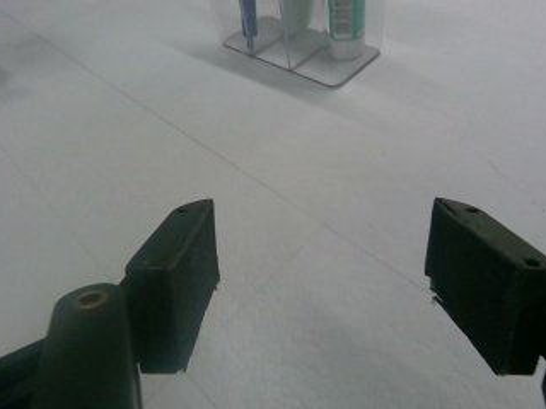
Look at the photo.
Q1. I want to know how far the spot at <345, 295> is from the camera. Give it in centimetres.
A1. 16.4 cm

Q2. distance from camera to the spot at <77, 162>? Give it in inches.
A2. 10.0 in

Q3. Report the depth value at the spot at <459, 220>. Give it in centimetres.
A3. 8.3 cm

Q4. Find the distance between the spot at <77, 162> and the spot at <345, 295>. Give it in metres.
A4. 0.199 m

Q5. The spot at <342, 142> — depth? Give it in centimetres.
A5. 22.3 cm

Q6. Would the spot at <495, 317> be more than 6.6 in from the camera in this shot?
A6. no

